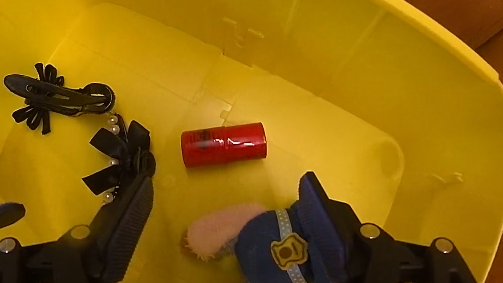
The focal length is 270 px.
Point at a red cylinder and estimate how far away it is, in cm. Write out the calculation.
Pixel: (214, 146)
Edge pixels: (182, 149), (266, 140)
Span in the image = sqrt((266 - 182)**2 + (149 - 140)**2) = 84 px
Real span ~ 5.4 cm
Depth = focal length * real span / span in the image = 270 * 5.4 / 84 = 17.4 cm
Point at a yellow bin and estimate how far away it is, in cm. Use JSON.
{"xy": [206, 23], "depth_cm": 19.4}
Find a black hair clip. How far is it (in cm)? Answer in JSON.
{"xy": [127, 148], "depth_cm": 16.8}
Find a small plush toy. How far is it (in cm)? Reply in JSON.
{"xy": [273, 244], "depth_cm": 13.1}
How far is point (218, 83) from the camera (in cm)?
21.0
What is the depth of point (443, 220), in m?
0.109
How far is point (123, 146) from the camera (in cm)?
16.8
